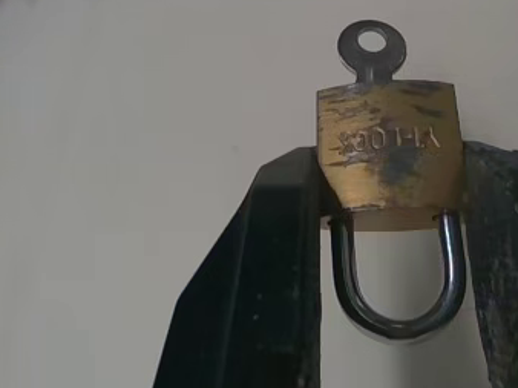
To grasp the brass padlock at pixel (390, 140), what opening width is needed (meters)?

Somewhere near 0.020 m.

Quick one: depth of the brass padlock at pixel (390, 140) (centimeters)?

The camera is 9.2 cm from the brass padlock at pixel (390, 140).

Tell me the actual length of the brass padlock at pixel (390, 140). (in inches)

It measures roughly 2.2 in.

